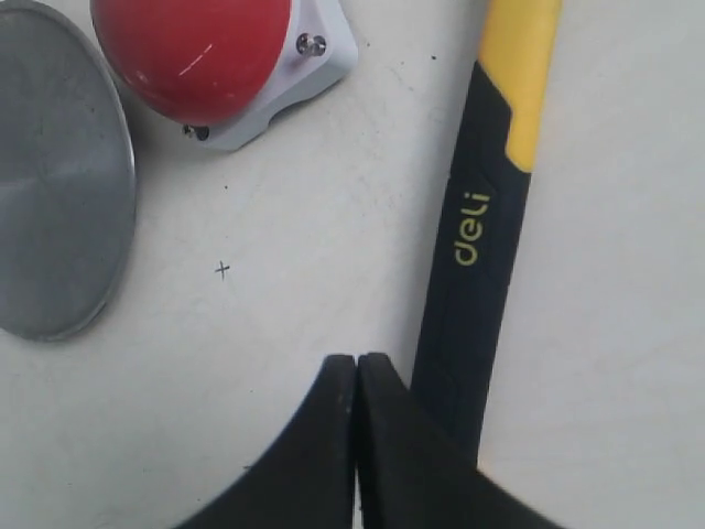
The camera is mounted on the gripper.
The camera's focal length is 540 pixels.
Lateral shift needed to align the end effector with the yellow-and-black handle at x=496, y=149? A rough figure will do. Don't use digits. right fifty millimetres
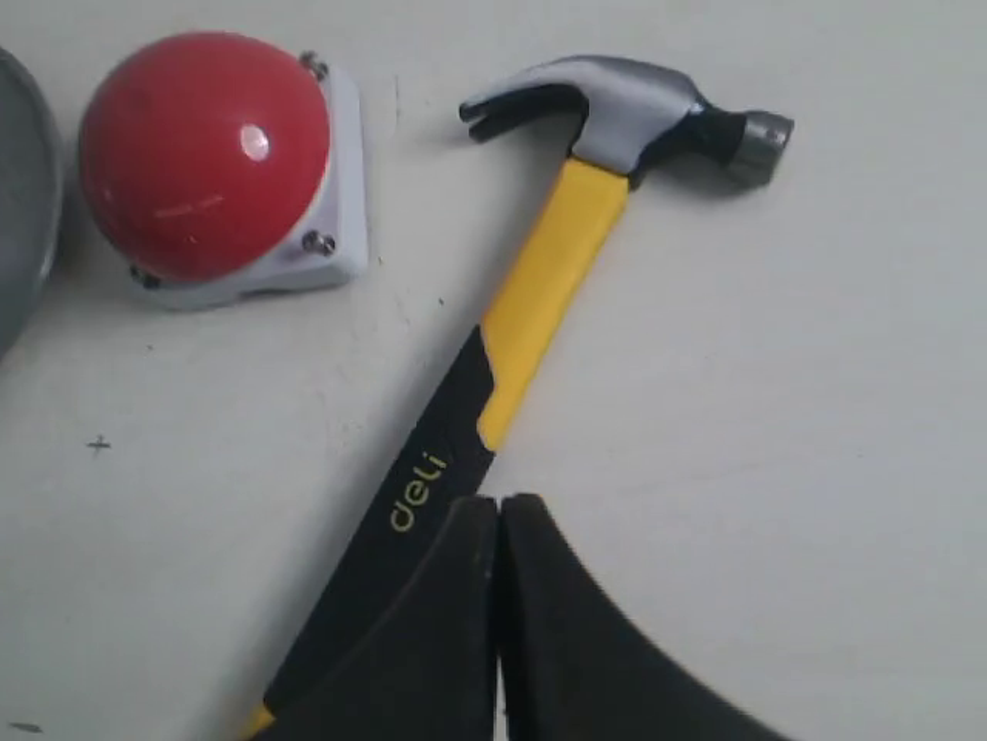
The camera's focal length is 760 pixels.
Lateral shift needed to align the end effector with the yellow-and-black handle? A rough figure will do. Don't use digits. left sixteen millimetres
